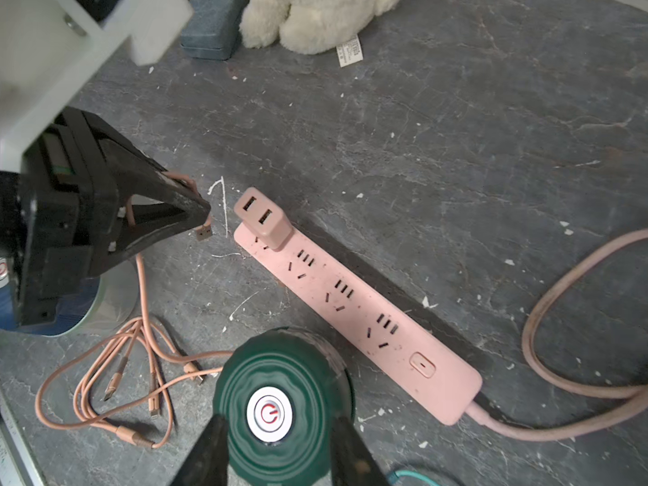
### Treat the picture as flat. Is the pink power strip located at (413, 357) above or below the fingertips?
above

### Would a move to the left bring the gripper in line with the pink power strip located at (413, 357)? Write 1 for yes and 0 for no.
0

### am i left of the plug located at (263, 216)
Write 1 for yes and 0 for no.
0

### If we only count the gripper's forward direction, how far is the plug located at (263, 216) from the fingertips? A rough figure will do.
approx. 17cm

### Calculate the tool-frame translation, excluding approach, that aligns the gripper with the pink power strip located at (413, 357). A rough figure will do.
right: 10cm, down: 8cm

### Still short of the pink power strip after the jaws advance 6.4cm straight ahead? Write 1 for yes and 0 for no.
1

